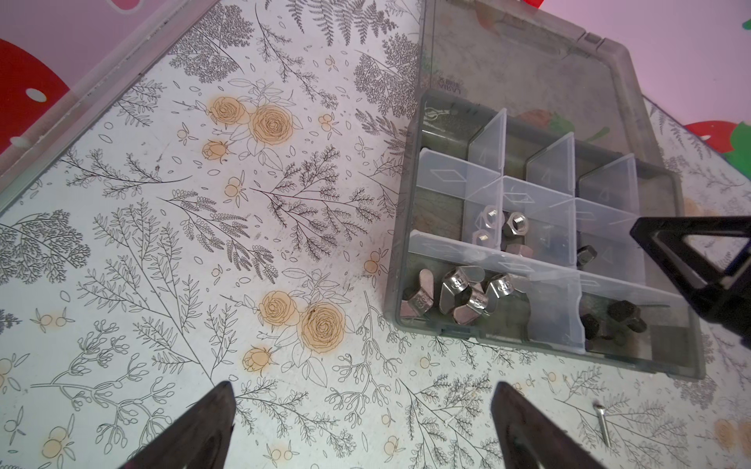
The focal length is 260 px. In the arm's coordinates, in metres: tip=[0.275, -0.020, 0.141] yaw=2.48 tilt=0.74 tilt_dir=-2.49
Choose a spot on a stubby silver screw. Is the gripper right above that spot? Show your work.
Stubby silver screw: pixel (598, 407)
Where the gripper would land: (331, 347)
Offset right in the picture ≈ 0.261 m
Offset up in the picture ≈ -0.060 m
Picture right, in the arm's axes = (cos(yaw), sin(yaw)) = (cos(2.48), sin(2.48)) = (-0.789, 0.614)
Picture up, in the arm's axes = (-sin(yaw), cos(yaw)) = (-0.614, -0.789)
Move = offset right × picture right + offset up × picture up = 0.261 × (-0.789, 0.614) + (-0.060) × (-0.614, -0.789) = (-0.169, 0.208) m
New position = tip + move = (0.275, -0.020) + (-0.169, 0.208) = (0.106, 0.188) m
Length of the move = √((-0.169)² + 0.208²) = 0.268 m
Lined up (within 0.02 m)? 0.268 ≥ 0.02, so no
